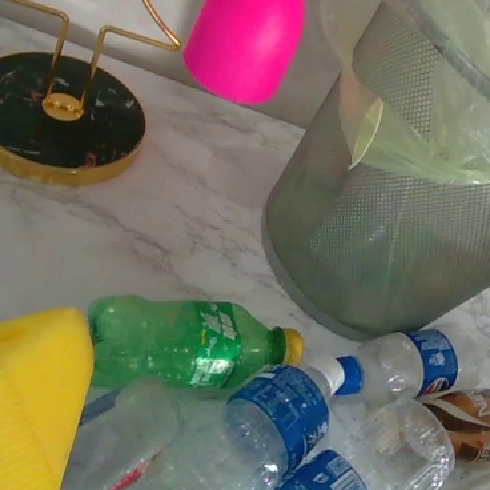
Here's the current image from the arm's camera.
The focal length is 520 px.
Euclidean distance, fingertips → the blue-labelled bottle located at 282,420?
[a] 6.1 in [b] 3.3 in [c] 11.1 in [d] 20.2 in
c
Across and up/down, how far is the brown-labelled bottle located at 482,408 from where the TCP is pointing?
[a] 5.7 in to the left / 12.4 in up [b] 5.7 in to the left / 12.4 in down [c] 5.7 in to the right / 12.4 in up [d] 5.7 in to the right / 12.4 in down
d
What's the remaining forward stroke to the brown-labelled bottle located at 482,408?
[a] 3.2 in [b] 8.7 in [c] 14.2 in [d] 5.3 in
b
